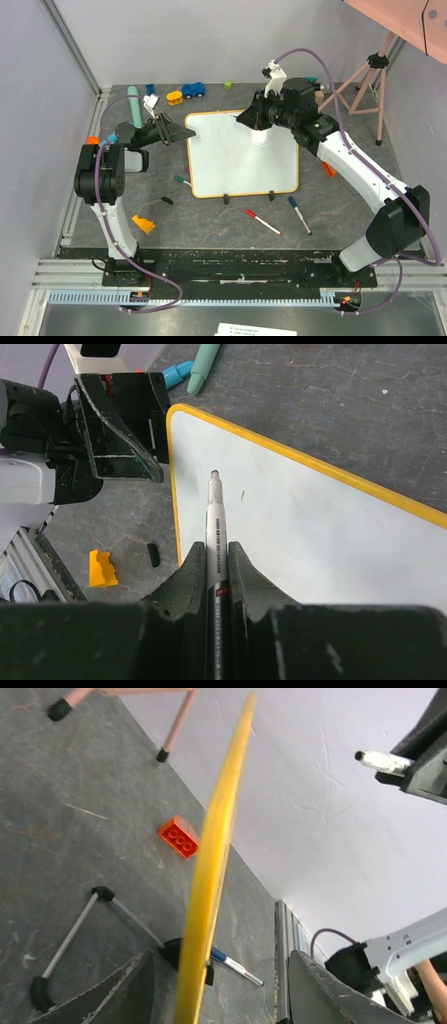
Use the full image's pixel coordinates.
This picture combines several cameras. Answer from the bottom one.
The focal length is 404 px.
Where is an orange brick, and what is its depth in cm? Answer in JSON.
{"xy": [178, 836], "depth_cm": 60.0}
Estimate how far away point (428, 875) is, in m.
0.914
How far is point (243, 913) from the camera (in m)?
0.720
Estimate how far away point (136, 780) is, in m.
0.621
